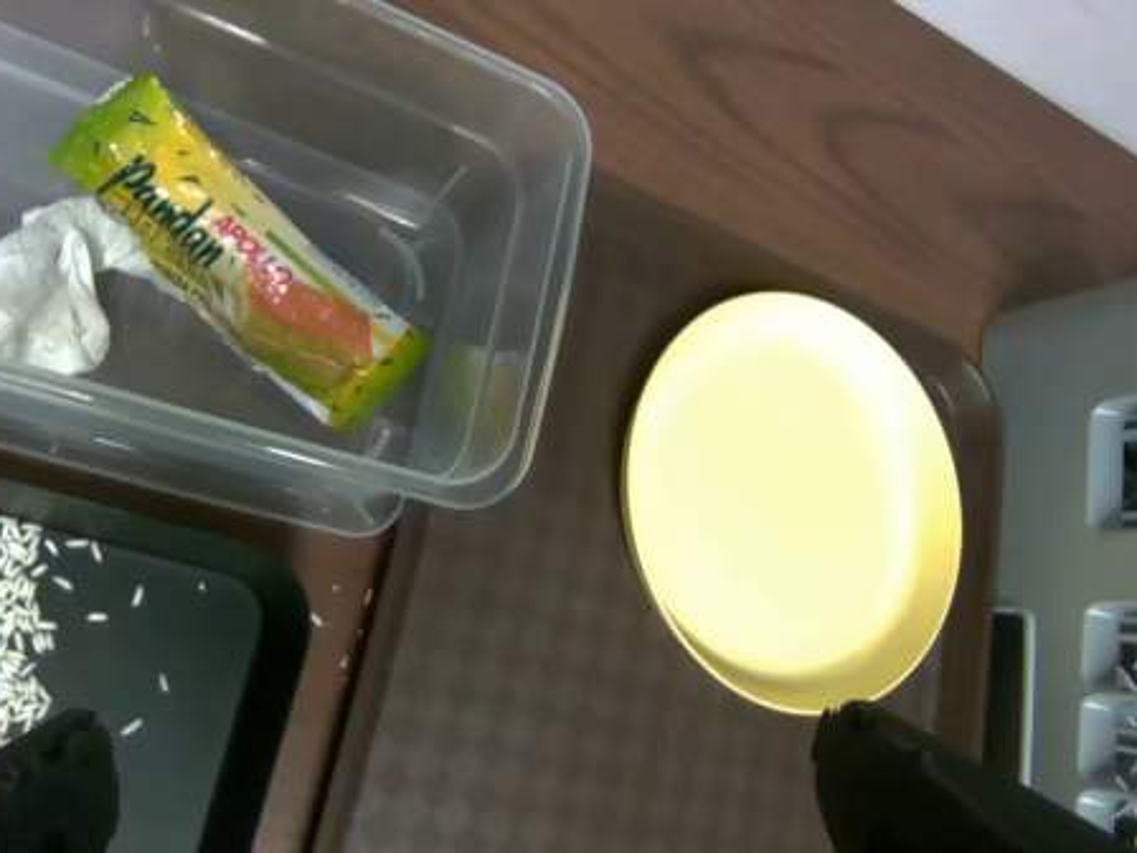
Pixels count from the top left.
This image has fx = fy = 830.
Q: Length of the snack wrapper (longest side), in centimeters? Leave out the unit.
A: 13.3
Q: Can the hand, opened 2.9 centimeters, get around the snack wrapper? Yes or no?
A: No
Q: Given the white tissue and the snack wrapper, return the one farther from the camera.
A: snack wrapper
